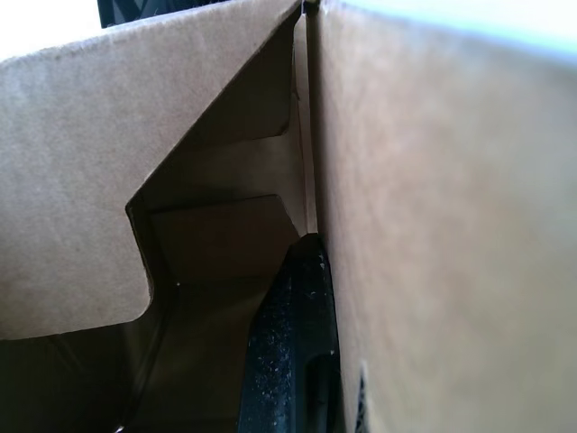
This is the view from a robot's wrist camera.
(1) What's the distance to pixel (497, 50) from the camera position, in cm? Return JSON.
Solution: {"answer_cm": 4.3}
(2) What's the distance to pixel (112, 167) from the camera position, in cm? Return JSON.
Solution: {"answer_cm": 5.5}
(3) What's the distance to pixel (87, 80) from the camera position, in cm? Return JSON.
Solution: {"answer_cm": 5.0}
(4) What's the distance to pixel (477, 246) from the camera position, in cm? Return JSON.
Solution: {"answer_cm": 2.7}
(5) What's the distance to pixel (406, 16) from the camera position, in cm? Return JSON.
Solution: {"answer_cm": 3.6}
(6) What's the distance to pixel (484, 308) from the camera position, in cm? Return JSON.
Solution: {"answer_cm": 2.6}
